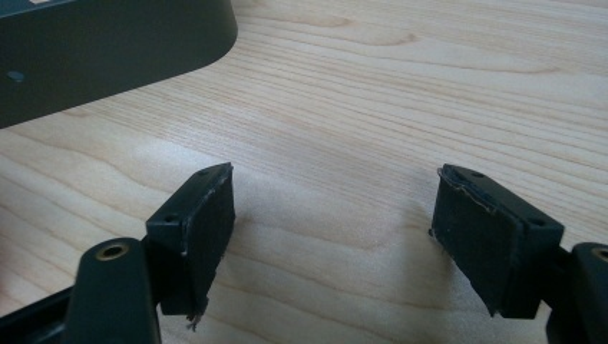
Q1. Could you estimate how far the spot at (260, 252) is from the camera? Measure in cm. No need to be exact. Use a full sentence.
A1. The distance between the lens and the spot at (260, 252) is 10 cm.

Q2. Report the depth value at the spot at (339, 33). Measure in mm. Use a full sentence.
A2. From the lens, the spot at (339, 33) is about 153 mm away.

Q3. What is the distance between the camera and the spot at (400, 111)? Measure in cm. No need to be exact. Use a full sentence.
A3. The spot at (400, 111) has a depth from the camera of 13 cm.

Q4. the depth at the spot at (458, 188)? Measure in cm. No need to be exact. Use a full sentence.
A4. The spot at (458, 188) appears at a camera distance of 8 cm.

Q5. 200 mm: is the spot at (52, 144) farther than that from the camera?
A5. Nope

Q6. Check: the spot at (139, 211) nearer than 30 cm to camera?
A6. Yep

